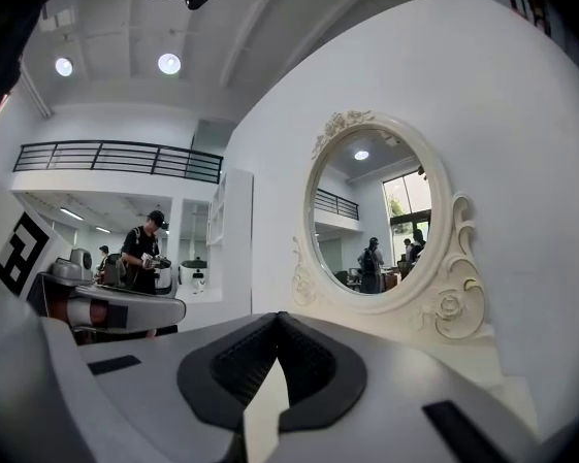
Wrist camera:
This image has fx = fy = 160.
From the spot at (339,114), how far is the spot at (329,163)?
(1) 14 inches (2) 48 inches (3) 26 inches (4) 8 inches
4

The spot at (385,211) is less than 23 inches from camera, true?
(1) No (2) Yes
2

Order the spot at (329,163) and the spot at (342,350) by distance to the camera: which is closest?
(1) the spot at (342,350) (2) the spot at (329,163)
1

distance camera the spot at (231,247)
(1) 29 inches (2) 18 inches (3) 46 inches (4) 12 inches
3

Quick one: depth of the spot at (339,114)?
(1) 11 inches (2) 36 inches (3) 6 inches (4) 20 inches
4

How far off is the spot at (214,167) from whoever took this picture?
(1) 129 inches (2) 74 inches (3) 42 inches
1

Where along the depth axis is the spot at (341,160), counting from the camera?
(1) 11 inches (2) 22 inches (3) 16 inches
2

